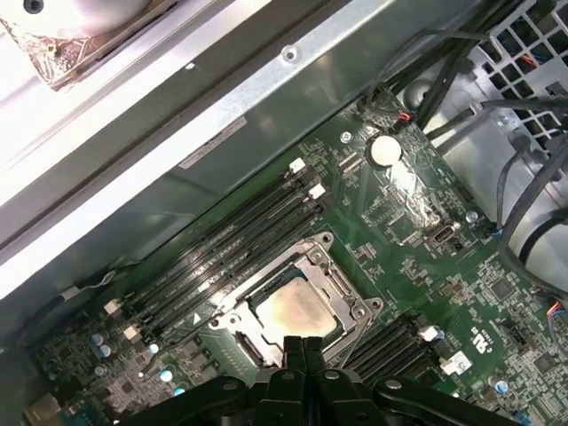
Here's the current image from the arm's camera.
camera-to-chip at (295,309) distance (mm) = 228
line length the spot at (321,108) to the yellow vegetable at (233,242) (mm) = No yellow vegetable visible
